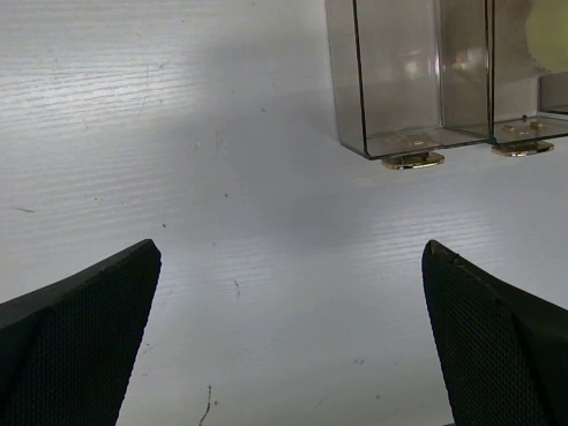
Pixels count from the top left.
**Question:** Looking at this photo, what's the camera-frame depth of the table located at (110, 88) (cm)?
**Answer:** Maybe 28.3 centimeters.

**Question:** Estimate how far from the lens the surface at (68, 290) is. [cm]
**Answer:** Roughly 10.3 centimeters from the viewpoint.

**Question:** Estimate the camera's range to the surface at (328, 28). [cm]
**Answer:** I'd estimate 29.3 centimeters.

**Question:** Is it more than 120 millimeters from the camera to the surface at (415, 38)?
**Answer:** Yes.

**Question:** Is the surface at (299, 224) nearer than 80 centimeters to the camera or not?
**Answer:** Yes.

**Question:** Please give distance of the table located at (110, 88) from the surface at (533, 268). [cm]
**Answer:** Roughly 35.3 centimeters in a straight line.

